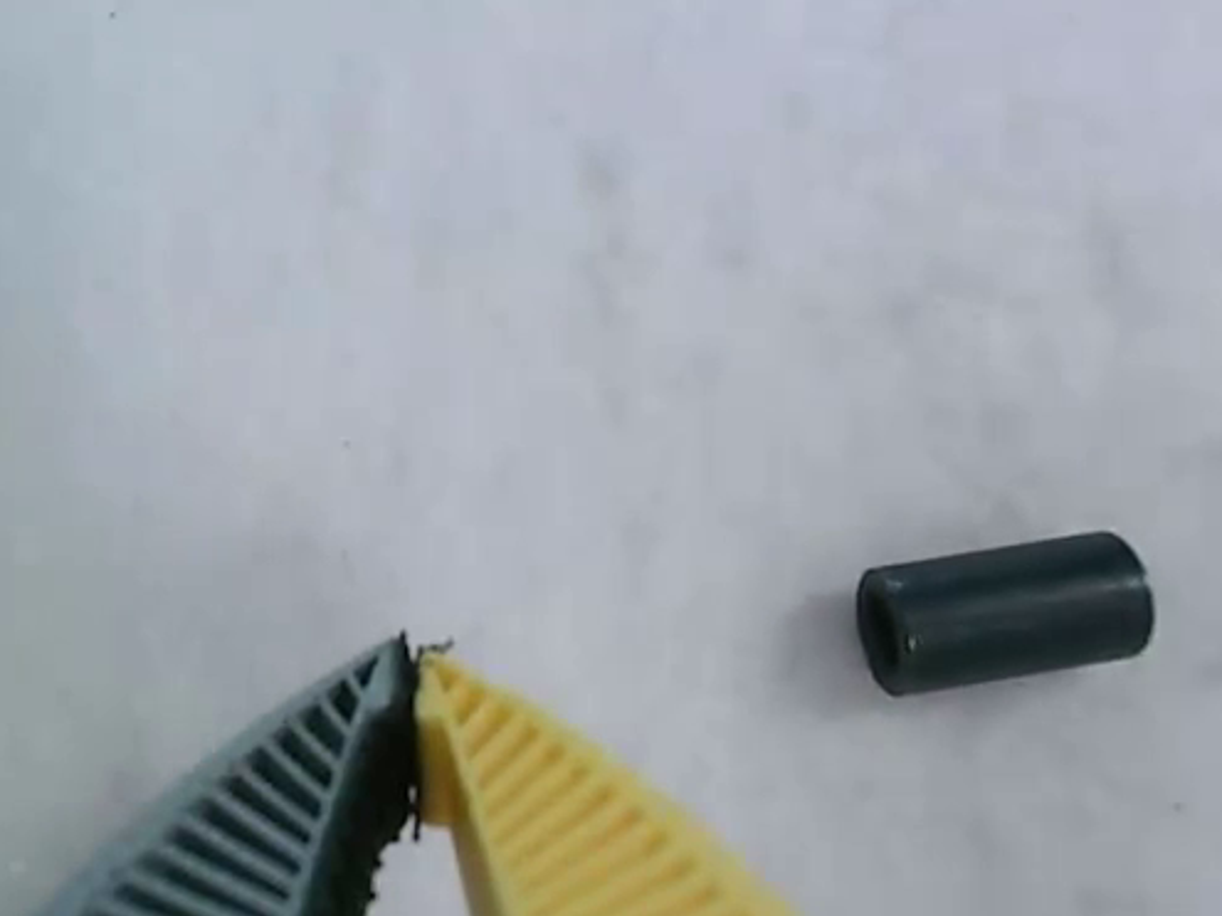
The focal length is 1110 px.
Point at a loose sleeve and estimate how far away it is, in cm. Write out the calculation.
Position in the image: (1005, 611)
Edge pixels: (994, 548), (1015, 677)
Span in the image = √((1015 - 994)² + (677 - 548)²) = 131 px
True span ≈ 1.8 cm
Depth = focal length · true span / span in the image = 1110 · 1.8 / 131 = 15.3 cm
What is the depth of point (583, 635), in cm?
16.8
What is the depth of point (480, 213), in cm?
19.0
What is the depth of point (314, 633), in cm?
16.8
